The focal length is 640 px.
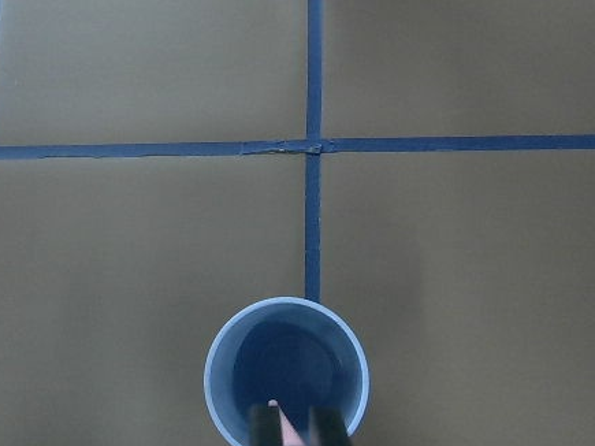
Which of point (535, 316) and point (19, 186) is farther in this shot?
point (19, 186)

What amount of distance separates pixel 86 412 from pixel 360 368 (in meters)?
0.200

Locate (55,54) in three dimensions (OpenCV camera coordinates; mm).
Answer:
(-179, -125, 459)

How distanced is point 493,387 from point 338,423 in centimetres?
28.0

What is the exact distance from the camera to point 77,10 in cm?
46.5

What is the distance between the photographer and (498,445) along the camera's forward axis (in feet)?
1.298

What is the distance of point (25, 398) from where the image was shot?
408mm

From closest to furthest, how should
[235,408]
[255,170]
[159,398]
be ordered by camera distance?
1. [235,408]
2. [159,398]
3. [255,170]

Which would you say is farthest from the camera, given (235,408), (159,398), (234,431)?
(159,398)

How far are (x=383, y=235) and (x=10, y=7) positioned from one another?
12.90 inches

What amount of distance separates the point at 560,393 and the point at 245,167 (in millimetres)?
244

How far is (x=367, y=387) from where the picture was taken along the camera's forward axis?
0.302 meters

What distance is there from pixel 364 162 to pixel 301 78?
2.95 inches

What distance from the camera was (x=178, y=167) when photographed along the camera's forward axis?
43.7cm

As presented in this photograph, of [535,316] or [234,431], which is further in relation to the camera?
[535,316]

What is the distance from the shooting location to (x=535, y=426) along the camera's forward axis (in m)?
0.397

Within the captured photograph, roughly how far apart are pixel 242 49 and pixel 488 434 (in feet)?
0.990

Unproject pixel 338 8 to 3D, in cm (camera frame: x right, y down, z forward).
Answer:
(2.9, -15.3, 45.8)

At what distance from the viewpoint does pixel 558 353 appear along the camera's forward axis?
406mm

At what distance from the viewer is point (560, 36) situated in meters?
0.449

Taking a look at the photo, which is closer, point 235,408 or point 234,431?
point 234,431

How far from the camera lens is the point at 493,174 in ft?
1.412

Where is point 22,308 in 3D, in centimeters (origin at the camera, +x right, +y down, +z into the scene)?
(-18.7, 5.8, 42.0)
